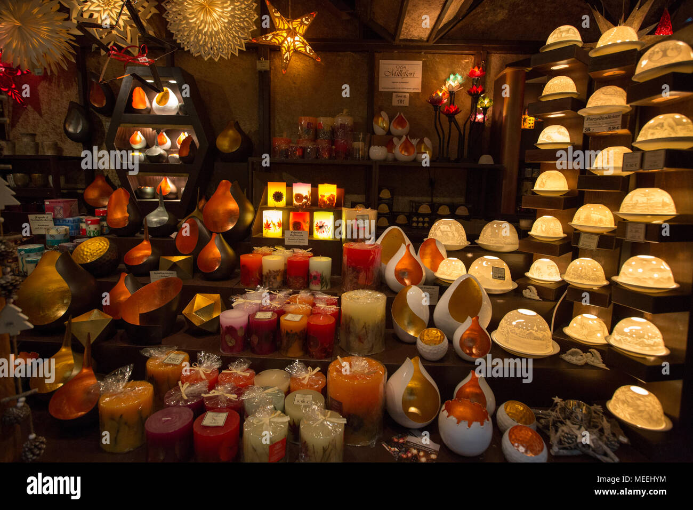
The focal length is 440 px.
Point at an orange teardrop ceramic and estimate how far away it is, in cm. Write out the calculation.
Location: (221, 209)
Edge pixels: (217, 232), (226, 180)
Size in pixels = √((226 - 217)² + (232 - 180)²) = 53 px
Actual size ≈ 14.8 cm
Depth = focal length · actual size / size in pixels = 440 · 14.8 / 53 = 122.9 cm
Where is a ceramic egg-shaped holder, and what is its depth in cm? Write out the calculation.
Location: (412, 396)
Edge pixels: (408, 358), (416, 428)
Size in pixels = √((416 - 408)² + (428 - 358)²) = 70 px
Actual size ≈ 12.8 cm
Depth = focal length · actual size / size in pixels = 440 · 12.8 / 70 = 80.5 cm
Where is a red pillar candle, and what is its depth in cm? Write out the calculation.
Location: (169, 435)
Edge pixels: (161, 461), (179, 407)
Size in pixels = √((179 - 161)² + (461 - 407)²) = 57 px
Actual size ≈ 8.8 cm
Depth = focal length · actual size / size in pixels = 440 · 8.8 / 57 = 67.9 cm
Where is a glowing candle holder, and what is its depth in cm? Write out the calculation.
Location: (638, 408)
Edge pixels: (612, 396), (671, 424)
Size in pixels = √((671 - 612)² + (424 - 396)²) = 65 px
Actual size ≈ 11.8 cm
Depth = focal length · actual size / size in pixels = 440 · 11.8 / 65 = 79.9 cm
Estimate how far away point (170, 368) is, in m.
0.828
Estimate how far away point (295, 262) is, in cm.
109.3
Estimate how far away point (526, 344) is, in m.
0.905
